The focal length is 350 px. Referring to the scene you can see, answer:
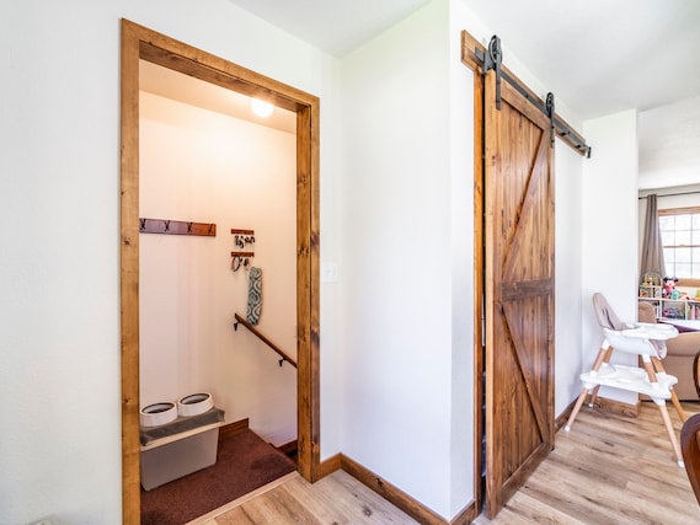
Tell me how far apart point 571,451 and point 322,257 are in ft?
6.89

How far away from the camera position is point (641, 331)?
2.33 meters

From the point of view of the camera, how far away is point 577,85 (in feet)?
7.97

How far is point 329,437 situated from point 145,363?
4.60ft

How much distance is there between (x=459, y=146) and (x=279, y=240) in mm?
1974

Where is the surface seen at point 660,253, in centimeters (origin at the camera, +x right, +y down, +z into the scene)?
(559, -16, 608)

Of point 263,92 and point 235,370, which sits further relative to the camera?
point 235,370

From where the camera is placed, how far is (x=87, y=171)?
1.34 metres

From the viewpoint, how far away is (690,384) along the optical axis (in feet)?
9.61

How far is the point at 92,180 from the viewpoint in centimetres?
135

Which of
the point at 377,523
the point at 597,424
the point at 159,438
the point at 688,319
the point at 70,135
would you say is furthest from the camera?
the point at 688,319

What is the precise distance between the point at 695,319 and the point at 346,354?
21.1 feet

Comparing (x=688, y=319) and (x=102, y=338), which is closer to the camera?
(x=102, y=338)

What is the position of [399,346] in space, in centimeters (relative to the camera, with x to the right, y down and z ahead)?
(26, 43, 181)

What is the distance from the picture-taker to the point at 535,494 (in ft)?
6.11

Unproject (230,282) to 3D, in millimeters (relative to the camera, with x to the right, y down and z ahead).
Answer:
(-972, 161, 2912)

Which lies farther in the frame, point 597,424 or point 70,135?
point 597,424

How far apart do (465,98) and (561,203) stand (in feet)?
4.99

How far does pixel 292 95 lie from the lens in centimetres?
191

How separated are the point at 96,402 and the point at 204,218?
66.1 inches

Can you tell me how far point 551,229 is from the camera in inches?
92.2

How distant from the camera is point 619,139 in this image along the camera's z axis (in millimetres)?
2909

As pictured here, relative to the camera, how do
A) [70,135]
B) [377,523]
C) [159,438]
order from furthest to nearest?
1. [159,438]
2. [377,523]
3. [70,135]
